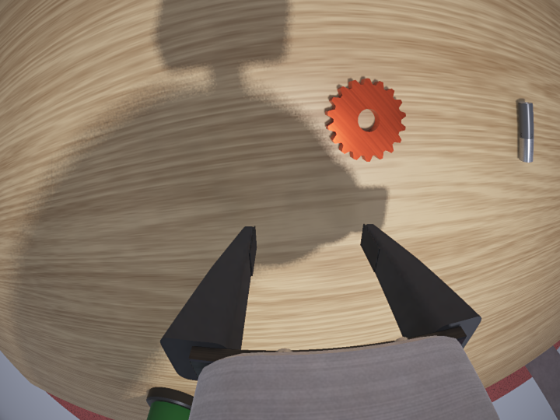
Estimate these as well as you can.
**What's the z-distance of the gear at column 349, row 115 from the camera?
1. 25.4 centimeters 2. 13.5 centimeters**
2.

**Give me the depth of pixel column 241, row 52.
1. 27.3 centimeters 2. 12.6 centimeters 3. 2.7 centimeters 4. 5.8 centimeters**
2.

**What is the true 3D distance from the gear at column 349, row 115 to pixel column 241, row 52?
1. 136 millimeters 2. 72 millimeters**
2.

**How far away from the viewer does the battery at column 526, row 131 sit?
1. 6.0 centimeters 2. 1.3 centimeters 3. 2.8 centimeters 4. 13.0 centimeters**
4.

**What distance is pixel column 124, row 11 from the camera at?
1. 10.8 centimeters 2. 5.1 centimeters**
1.

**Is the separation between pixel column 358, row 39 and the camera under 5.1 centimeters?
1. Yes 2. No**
2.

